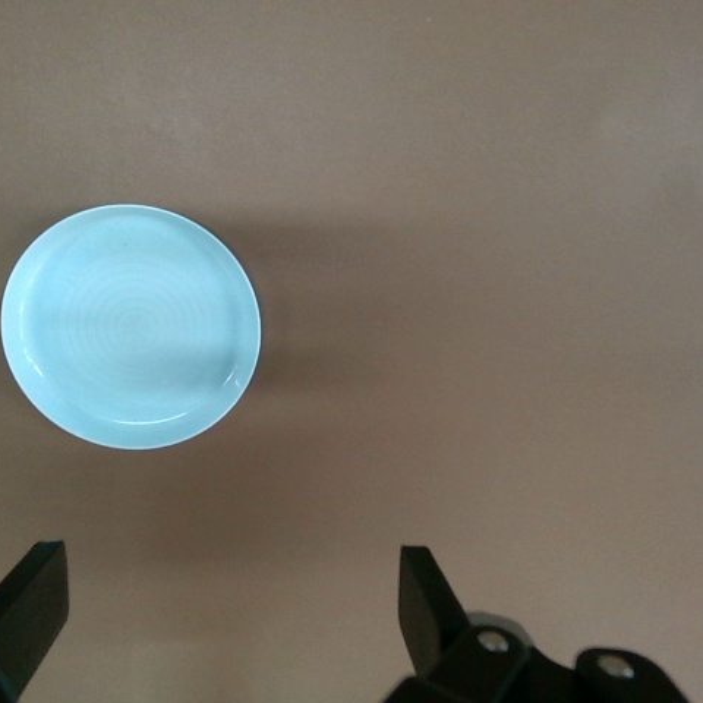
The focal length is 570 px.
how wide the plate is? Roughly is fine.
=> 19 cm.
distance from camera to the plate? Roughly is fine.
=> 42 cm.
